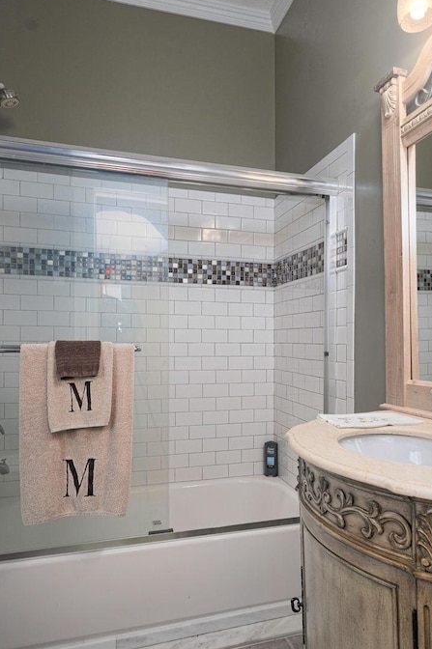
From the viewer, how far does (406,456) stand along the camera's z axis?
46.4 inches

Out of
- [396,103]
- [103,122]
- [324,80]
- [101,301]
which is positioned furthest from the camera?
[103,122]

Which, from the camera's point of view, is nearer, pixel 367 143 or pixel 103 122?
pixel 367 143

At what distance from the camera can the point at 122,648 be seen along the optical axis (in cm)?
175

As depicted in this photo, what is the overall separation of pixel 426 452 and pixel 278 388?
1682 mm

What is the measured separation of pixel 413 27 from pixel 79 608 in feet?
7.60

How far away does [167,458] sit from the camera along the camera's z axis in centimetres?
200

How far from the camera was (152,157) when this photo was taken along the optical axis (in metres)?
1.82

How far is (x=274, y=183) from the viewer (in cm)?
195

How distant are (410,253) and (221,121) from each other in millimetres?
1776

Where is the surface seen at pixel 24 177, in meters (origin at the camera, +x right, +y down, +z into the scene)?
(-0.75, -0.58, 1.87)

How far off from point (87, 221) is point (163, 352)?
61cm

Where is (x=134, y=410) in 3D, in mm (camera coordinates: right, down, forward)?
(-327, 354, 1890)

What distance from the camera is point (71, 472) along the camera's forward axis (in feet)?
5.82

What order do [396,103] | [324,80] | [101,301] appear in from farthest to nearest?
[324,80]
[101,301]
[396,103]

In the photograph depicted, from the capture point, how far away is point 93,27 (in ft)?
8.63

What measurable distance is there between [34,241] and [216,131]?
4.77 feet

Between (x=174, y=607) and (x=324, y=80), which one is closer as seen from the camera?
(x=174, y=607)

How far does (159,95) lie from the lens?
272 centimetres

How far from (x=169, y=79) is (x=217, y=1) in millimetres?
545

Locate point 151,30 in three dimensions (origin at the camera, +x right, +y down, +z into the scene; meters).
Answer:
(-0.37, -1.72, 2.71)

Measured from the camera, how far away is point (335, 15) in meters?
2.04
